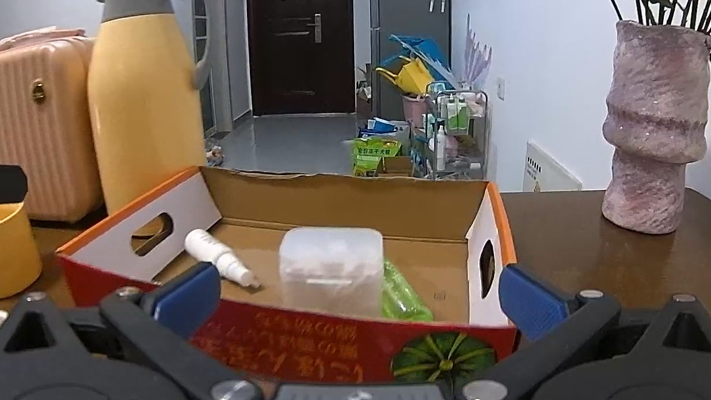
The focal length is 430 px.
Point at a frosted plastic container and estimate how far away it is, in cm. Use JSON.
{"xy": [329, 268], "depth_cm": 26.2}
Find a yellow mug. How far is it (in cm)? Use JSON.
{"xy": [19, 263], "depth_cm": 32.6}
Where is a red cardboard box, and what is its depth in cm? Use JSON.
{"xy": [444, 231], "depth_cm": 44.2}
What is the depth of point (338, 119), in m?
4.64
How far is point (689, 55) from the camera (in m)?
0.35
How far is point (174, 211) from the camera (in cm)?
42.0
